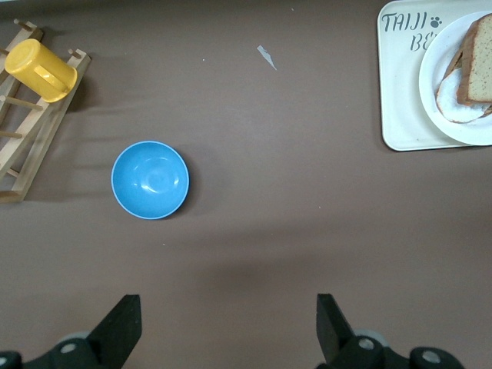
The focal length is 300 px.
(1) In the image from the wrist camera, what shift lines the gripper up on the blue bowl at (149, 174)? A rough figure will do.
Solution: 17 centimeters left, then 5 centimeters up
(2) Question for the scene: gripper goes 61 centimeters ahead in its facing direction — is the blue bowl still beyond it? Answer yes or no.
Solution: no
